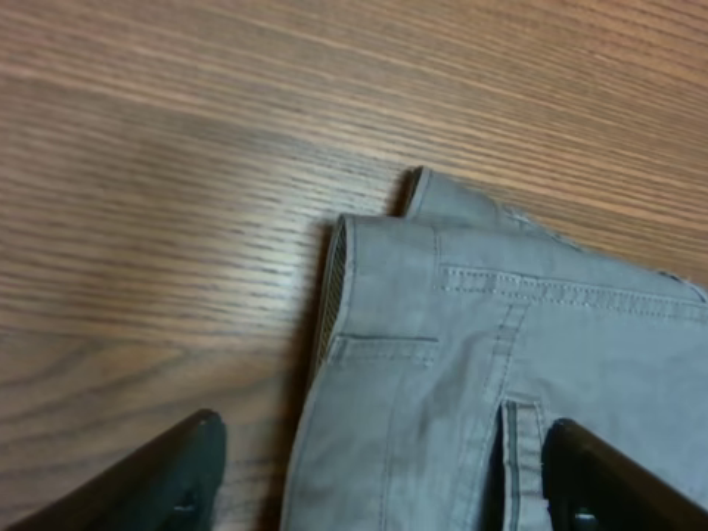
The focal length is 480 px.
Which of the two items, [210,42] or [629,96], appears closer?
[210,42]

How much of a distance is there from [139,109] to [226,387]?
0.11 metres

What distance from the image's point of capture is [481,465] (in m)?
0.20

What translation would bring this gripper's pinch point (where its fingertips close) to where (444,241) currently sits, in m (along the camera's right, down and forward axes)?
(0.031, -0.044, 0.095)

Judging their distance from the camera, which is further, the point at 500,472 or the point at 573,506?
the point at 500,472

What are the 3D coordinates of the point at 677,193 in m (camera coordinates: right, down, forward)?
(0.183, -0.040, 0.256)

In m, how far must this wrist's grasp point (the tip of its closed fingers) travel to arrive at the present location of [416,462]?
0.10

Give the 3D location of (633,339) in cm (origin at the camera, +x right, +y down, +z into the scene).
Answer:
(13.2, 3.5, 21.5)

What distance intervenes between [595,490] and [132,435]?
0.17 meters

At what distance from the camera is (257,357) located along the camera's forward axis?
198 mm

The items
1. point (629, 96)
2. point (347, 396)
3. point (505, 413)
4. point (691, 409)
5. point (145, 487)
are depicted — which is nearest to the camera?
point (145, 487)

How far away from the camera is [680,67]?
25.7cm

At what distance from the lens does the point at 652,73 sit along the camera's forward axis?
0.827 feet

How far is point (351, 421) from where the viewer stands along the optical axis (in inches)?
7.13

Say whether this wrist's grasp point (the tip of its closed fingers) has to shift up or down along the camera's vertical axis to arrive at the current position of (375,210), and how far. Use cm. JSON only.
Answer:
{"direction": "up", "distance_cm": 5.8}

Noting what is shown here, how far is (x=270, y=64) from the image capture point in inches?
7.88

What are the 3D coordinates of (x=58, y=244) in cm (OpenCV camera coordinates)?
(-10.7, -0.8, 18.1)

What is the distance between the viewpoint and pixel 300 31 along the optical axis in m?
0.20

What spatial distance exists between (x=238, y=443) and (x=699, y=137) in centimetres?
29.3

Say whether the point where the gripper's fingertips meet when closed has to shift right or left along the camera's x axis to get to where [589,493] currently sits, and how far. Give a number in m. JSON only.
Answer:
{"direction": "right", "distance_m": 0.031}

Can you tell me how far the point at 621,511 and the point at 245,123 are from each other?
0.596 feet

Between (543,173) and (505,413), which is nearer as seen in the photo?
(505,413)

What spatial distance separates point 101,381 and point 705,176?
1.058 feet

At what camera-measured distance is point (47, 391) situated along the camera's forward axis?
17.9 cm

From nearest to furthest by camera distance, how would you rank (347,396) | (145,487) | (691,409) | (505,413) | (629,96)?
(145,487) < (347,396) < (505,413) < (691,409) < (629,96)

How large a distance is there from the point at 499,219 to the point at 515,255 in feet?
0.06

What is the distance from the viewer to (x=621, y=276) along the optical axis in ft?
0.70
